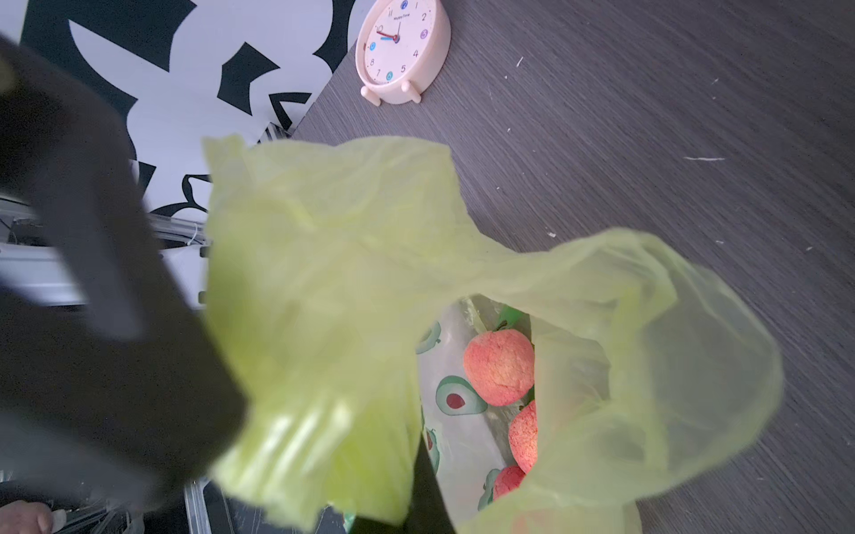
**Question:** How far is the clock @ (405, 34) in front of your fingers, counting only the gripper's forward direction?
A) 107 millimeters
B) 376 millimeters
C) 57 millimeters
D) 200 millimeters
**Answer:** B

**Question:** How much up or down, in end-effector terms, separates the jaws' aim from the clock @ (405, 34)?
A) down by 163 millimeters
B) up by 163 millimeters
**Answer:** B

**Question:** left or right of the gripper, the clock @ (405, 34)?
A) left
B) right
**Answer:** A

